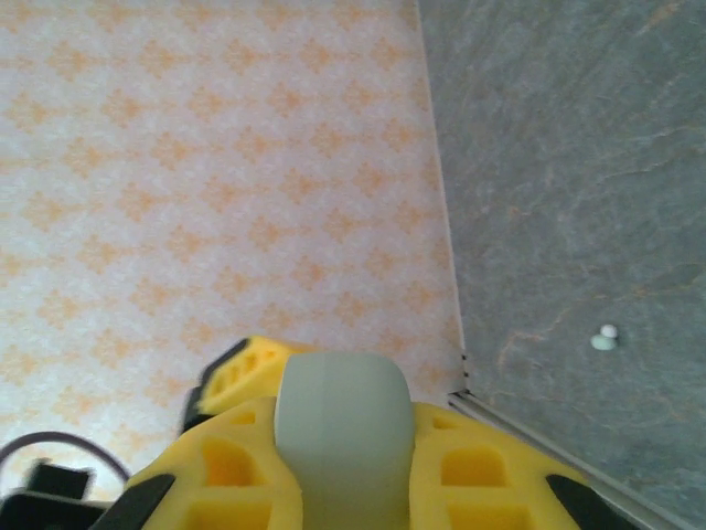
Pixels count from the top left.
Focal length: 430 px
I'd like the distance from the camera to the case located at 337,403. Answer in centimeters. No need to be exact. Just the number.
8
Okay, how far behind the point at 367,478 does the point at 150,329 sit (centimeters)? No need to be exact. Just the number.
58
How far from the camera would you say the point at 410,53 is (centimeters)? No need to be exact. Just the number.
76
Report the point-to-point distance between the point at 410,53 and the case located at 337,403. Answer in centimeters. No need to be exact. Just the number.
79
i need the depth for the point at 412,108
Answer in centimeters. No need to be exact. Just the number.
76
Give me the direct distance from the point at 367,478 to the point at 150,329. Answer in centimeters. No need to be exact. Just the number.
66
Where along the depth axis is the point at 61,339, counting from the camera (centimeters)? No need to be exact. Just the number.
62
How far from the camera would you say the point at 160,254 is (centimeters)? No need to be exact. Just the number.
66
